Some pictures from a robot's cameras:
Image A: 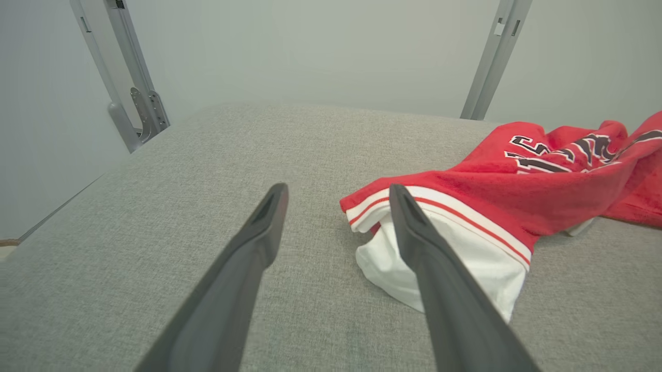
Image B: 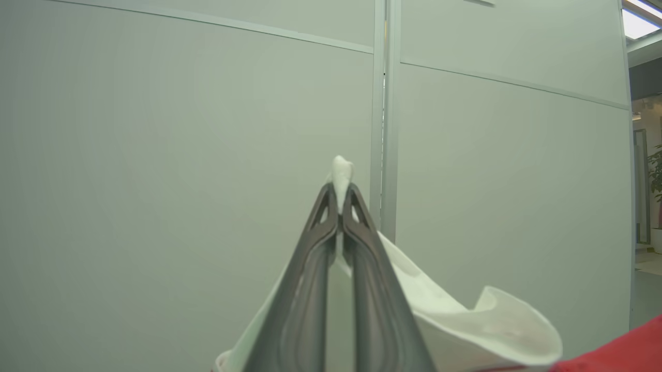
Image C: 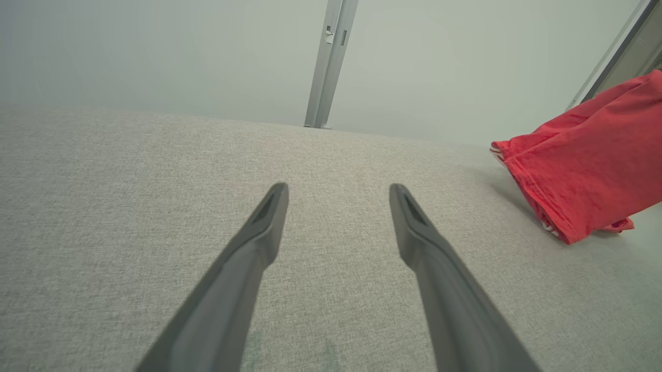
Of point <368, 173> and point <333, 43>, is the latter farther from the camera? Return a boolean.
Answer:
true
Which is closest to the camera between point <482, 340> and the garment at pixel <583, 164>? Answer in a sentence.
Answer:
It looks like point <482, 340> is nearer.
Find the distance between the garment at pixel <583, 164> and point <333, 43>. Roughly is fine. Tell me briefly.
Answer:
Around 531 mm.
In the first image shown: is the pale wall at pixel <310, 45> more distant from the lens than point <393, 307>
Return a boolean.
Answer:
true
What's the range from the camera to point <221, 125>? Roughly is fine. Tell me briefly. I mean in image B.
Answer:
Looks like 406 mm.
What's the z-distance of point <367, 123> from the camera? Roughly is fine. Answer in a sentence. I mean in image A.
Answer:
That's 364 mm.
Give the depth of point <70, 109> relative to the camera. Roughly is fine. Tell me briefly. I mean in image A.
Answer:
Maybe 572 mm.
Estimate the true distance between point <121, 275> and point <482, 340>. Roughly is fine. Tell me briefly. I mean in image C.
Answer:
Close to 194 mm.
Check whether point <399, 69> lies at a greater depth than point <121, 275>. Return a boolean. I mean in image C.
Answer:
true
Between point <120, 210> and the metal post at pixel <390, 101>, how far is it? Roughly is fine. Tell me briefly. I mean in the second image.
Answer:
499 mm or so.
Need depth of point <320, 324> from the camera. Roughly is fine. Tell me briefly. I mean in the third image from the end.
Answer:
Close to 160 mm.
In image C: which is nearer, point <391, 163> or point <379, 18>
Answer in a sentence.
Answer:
Point <391, 163> is closest.
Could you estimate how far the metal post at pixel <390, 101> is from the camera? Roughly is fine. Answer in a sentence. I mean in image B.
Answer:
The metal post at pixel <390, 101> sits about 515 mm away.
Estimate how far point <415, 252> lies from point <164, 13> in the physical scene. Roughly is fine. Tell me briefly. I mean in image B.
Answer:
617 mm or so.
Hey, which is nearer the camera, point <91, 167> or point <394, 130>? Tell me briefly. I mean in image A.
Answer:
Point <394, 130>, I think.
